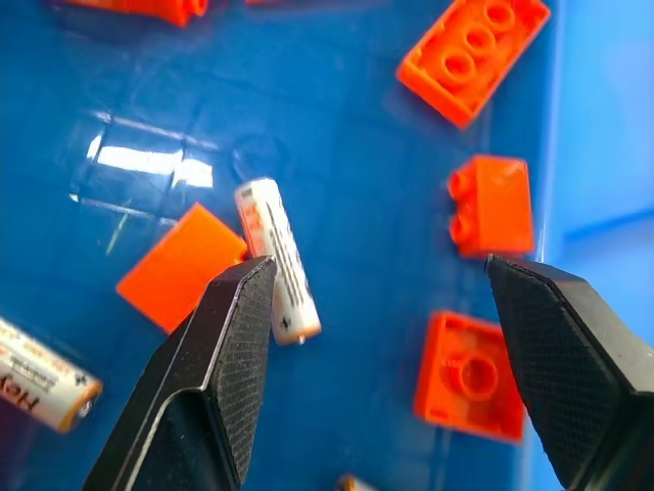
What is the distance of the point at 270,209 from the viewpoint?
125mm

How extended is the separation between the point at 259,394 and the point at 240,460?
0.044 feet

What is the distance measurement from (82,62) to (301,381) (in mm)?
131

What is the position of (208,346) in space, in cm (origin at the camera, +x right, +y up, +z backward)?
(-1.8, -1.6, -6.5)

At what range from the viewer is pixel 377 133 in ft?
0.483

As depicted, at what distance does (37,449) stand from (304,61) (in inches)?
5.87

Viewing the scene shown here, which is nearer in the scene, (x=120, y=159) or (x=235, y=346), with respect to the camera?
(x=235, y=346)

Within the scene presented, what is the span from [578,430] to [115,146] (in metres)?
0.145

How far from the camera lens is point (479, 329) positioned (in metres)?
0.118

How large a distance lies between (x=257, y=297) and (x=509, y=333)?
5.7 centimetres

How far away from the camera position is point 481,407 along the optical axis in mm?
115

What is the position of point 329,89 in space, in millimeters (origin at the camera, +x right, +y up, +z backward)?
(3, 58, -150)

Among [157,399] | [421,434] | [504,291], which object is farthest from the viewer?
[421,434]

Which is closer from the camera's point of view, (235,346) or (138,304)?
(235,346)

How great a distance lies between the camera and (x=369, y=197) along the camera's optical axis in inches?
5.52

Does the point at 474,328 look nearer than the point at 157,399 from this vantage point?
No

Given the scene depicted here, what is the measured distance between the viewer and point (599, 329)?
0.212 feet

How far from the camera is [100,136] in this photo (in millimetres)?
134

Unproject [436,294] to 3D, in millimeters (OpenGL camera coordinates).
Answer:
(38, -16, -134)

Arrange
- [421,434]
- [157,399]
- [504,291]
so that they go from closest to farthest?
[157,399] < [504,291] < [421,434]

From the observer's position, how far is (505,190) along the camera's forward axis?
12.9cm

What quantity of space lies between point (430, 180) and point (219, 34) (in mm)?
95

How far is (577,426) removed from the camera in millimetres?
65
